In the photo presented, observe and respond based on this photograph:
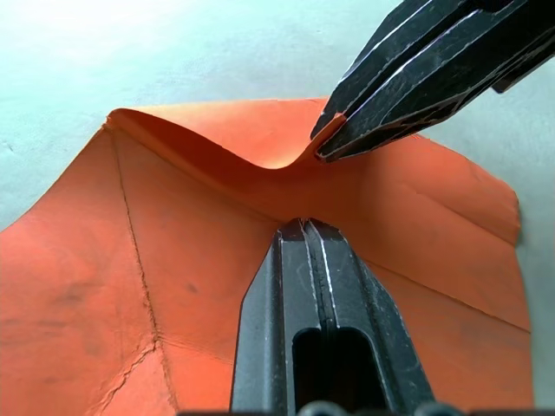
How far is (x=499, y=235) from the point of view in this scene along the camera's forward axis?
140mm

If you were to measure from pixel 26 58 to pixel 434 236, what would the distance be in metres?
0.160

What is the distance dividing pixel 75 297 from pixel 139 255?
16 mm

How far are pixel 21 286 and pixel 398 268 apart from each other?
102 millimetres

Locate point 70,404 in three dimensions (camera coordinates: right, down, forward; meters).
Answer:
(-0.041, 0.039, 0.067)

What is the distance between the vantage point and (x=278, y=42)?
17.2 centimetres

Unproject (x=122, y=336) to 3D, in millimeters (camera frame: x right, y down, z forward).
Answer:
(-35, 29, 76)

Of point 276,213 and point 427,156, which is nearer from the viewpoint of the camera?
point 276,213

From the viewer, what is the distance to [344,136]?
0.093 metres

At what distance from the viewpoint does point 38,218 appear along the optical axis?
83mm

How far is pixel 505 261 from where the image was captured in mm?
133

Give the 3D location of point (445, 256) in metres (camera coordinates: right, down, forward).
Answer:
(0.060, 0.018, 0.122)

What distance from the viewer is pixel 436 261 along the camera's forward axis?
0.393ft

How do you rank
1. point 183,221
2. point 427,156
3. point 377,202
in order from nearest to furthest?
point 183,221 → point 377,202 → point 427,156

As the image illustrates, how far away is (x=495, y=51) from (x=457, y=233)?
0.071m

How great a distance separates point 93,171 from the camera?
0.314 feet

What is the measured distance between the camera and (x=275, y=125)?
12.3cm

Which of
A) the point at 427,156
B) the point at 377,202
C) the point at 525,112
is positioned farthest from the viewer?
the point at 525,112

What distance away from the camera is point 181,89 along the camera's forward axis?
5.16 inches

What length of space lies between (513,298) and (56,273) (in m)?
0.145

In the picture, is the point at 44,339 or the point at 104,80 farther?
the point at 104,80

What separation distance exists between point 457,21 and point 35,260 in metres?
0.116
